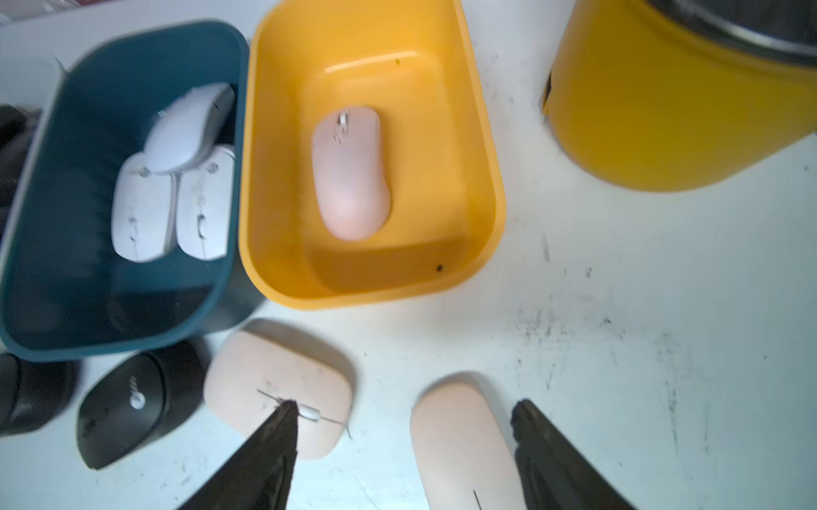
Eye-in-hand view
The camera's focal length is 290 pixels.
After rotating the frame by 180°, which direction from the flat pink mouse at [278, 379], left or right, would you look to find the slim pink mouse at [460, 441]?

left

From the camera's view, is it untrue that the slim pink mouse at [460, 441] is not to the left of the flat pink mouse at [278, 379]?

no

